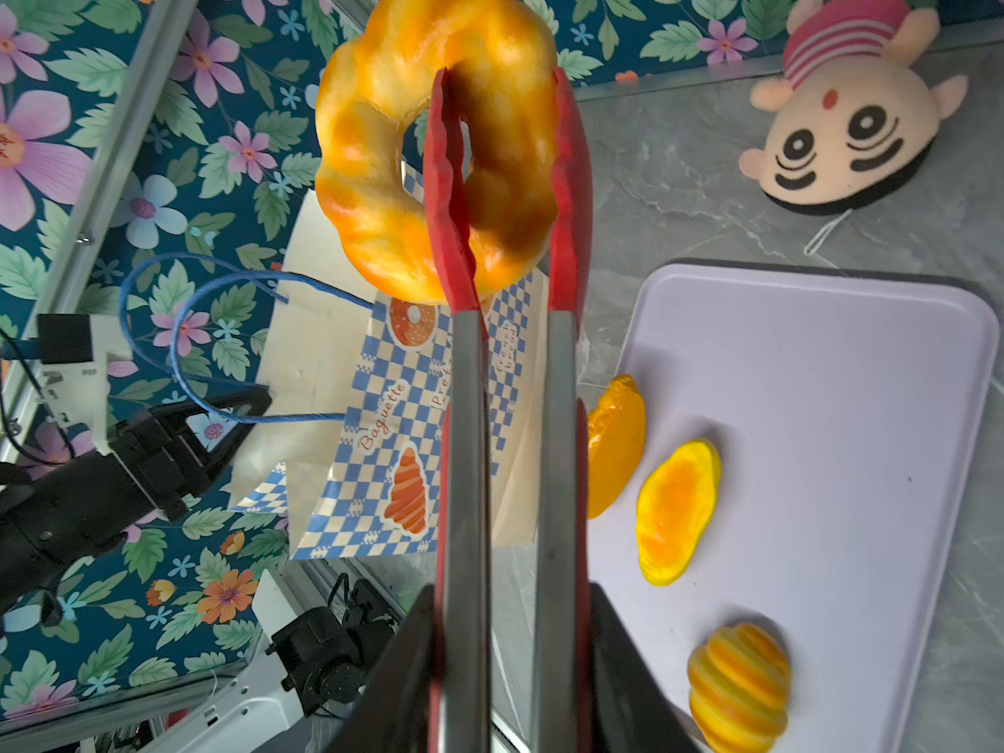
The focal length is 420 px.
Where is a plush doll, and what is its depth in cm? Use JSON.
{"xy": [859, 118], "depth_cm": 30.9}
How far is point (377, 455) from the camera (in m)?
0.30
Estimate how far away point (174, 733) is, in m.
0.39
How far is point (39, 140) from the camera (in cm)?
45.0
